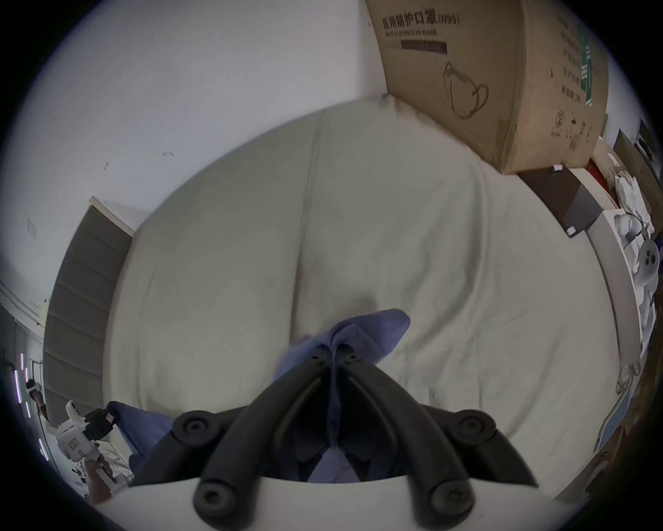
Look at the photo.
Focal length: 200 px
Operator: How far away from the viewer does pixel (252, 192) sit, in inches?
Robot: ~15.9 in.
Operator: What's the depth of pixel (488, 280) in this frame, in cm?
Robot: ~19.0 cm.
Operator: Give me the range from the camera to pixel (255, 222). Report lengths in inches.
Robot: ~13.7 in.
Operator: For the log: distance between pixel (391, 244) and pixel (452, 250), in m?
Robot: ~0.083 m.
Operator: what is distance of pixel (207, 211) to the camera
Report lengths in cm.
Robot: ~44.3 cm.
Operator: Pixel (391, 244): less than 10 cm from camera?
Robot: No.
